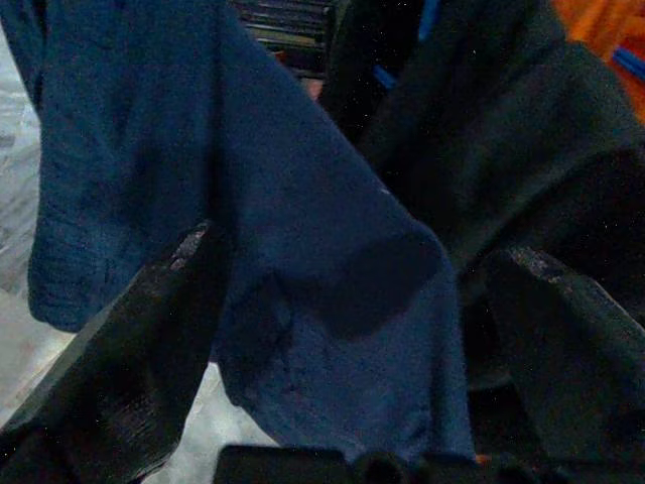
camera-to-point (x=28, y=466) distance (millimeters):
53
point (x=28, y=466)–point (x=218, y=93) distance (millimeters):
108
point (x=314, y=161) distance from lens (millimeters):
124
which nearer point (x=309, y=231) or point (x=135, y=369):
point (x=135, y=369)
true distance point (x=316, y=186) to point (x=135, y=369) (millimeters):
81
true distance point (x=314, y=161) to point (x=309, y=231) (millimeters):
26
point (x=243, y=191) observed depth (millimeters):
142
